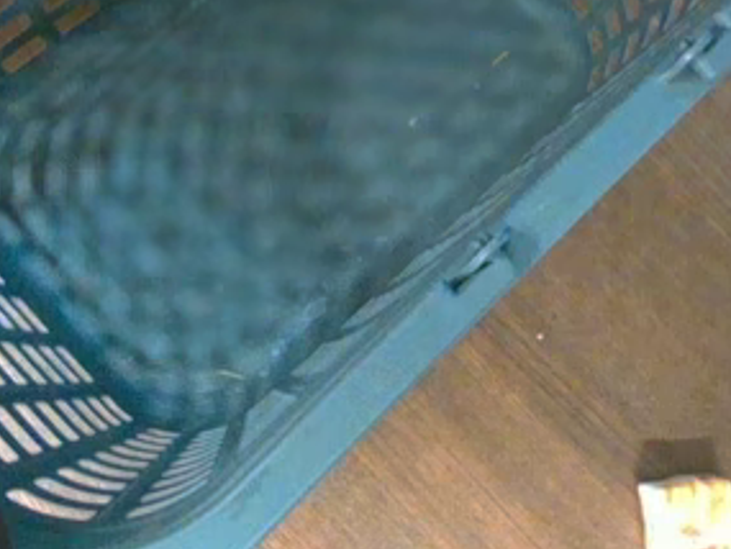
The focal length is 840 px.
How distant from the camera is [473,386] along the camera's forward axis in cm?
51.6

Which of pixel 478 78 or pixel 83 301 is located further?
pixel 478 78

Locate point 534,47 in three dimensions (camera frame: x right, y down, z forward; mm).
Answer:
(111, -148, 534)

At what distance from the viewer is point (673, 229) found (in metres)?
0.55

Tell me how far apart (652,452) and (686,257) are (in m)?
0.13

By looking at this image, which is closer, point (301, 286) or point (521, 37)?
point (301, 286)

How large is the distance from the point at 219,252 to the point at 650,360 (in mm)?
279

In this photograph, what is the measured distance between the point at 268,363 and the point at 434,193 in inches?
5.62

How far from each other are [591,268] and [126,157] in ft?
0.97

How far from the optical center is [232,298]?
1.618 feet

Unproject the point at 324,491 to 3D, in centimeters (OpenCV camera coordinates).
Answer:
(-2.3, 12.7, 49.7)

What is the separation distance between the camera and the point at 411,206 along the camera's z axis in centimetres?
51.0

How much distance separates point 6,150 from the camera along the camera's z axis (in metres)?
0.50

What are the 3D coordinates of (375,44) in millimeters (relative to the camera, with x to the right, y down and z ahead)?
(7, -146, 528)

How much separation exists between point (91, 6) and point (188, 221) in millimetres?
139

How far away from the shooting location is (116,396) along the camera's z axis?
18.87 inches

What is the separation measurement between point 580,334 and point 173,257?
25.6cm

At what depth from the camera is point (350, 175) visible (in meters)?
0.51

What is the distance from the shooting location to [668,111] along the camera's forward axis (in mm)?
247

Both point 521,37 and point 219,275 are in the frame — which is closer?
point 219,275

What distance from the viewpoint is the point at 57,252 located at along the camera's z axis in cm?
49.1
